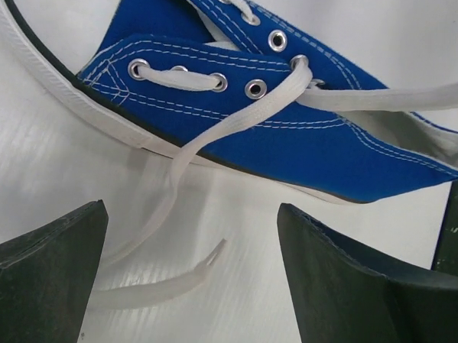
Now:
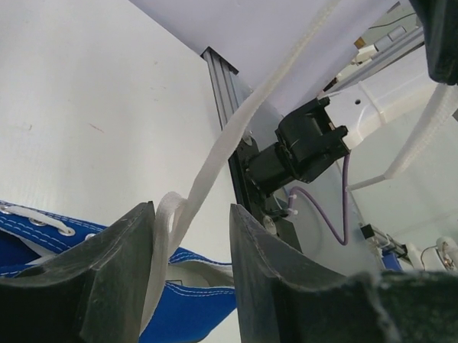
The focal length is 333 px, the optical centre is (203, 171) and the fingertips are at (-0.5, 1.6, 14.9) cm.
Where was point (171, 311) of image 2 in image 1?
[343, 158]
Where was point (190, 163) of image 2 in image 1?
out of view
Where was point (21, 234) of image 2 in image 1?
[199, 6]
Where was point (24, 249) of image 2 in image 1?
[199, 26]
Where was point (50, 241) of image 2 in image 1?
[229, 24]
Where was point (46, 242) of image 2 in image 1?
[224, 24]
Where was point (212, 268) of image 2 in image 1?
[417, 128]
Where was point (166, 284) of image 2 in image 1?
[350, 124]
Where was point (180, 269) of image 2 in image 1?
[368, 118]
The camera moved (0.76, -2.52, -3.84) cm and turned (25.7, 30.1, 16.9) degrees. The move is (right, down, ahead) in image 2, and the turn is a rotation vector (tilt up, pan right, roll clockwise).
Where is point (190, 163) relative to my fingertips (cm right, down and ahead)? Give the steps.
Same point in image 1: out of view, so can't triangulate
Depth: about 41.5 cm
Right of the camera = (x - centre x) * depth / focal length = (190 - 203) * 41.5 / 333 = -1.6 cm
Down from the camera = (y - centre y) * depth / focal length = (163 - 171) * 41.5 / 333 = -1.0 cm
Offset = (right, down, depth) - fingertips = (-1.6, -1.0, 41.5) - (-0.5, 1.6, 14.9) = (-1.1, -2.6, 26.6) cm
Between the fingers? no
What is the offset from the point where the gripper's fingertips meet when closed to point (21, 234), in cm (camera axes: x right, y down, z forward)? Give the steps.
Same point in image 1: (199, 6)
Lens distortion: small
With the camera's turn undone = (199, 6) rotated by (-25.7, -30.1, -16.9) degrees = (-16, 191)
Shift in y = 191 - 234 = -43 px
Pixels from centre = 191 - 171 = 20 px
Depth = (focal length * move down - pixels from centre * move ahead) / shift = (333 * (-2.52) - 20 * (-3.84)) / (-43) = (-839.16 - (-76.8)) / (-43) = -762.36 / (-43) = 17.7 cm
Right of the camera = (x - centre x) * depth / focal length = (21 - 203) * 17.7 / 333 = -9.7 cm
Down from the camera = (y - centre y) * depth / focal length = (234 - 171) * 17.7 / 333 = 3.3 cm
Offset = (right, down, depth) - fingertips = (-9.7, 3.3, 17.7) - (-0.5, 1.6, 14.9) = (-9.2, 1.7, 2.8) cm
Between the fingers? no
